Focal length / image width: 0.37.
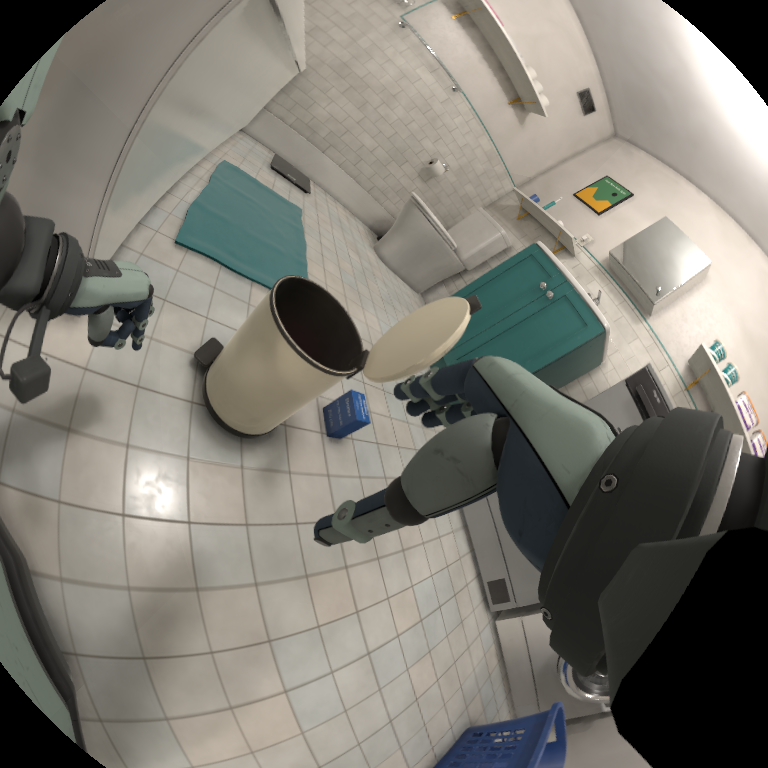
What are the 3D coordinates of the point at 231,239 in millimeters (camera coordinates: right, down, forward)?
(-434, -411, 661)

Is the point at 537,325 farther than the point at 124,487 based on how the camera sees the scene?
Yes

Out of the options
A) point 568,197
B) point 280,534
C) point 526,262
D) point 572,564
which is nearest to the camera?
point 572,564

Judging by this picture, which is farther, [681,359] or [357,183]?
[357,183]

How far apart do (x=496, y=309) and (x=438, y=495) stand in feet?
4.37

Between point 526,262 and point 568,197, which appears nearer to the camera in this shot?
point 526,262

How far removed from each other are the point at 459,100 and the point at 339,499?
2.27 m

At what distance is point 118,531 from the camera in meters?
0.22

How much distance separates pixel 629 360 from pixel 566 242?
83.9 cm

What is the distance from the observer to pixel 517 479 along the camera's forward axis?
0.201 feet

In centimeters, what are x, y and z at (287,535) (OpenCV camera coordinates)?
(-16.8, 26.4, 43.1)

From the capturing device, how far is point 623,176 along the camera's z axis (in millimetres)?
1206

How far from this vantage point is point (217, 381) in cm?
40.0

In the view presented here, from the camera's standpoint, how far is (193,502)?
333 millimetres

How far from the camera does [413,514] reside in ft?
0.28

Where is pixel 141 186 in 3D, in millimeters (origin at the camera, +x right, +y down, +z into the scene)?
(-372, -303, 247)

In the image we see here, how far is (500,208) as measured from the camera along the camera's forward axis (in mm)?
1874

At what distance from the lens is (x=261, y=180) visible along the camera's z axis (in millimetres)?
990

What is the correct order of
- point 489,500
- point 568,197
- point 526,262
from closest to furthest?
point 489,500 → point 526,262 → point 568,197

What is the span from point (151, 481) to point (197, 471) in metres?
0.08

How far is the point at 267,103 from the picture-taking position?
993 mm

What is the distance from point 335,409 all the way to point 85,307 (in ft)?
1.78

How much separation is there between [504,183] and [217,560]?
2.69 meters
